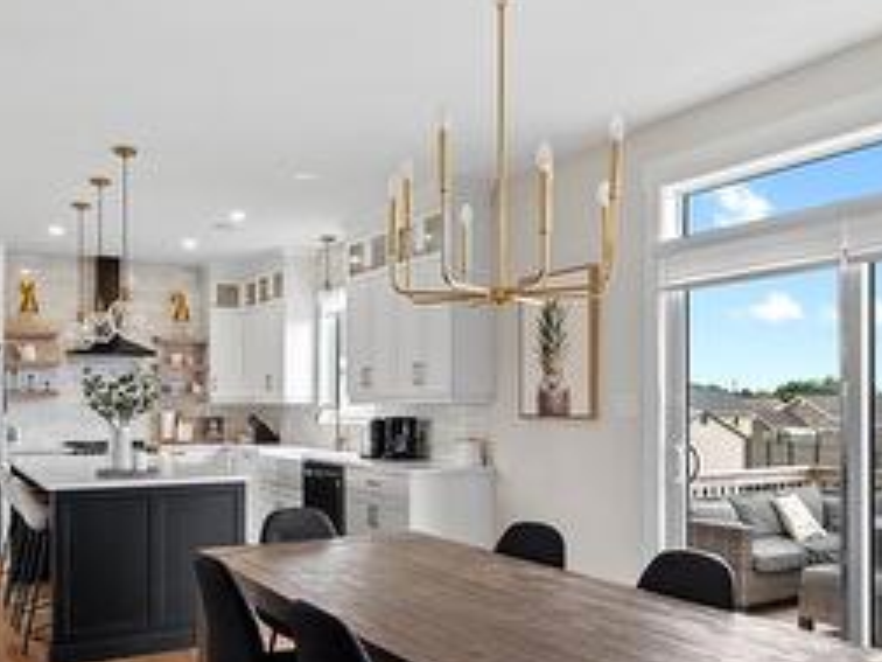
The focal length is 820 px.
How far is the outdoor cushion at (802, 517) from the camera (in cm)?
398.0
